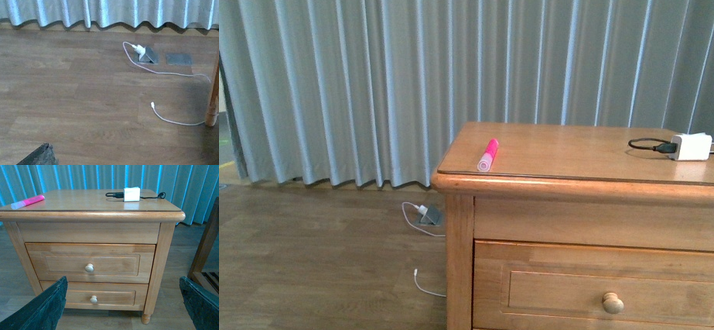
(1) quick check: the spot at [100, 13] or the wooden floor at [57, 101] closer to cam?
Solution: Should be the wooden floor at [57, 101].
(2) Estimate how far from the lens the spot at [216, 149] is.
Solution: 0.85 m from the camera.
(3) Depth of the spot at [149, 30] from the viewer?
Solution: The depth is 1.71 m.
